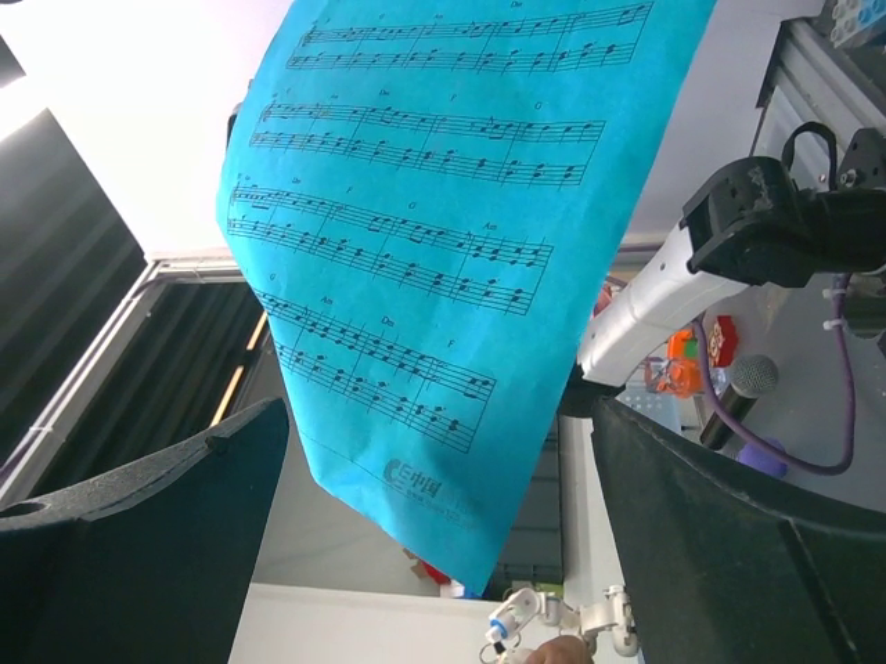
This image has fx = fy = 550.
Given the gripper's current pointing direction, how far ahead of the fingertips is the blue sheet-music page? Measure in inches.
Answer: around 2.8 inches
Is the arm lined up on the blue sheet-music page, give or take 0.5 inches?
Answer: no
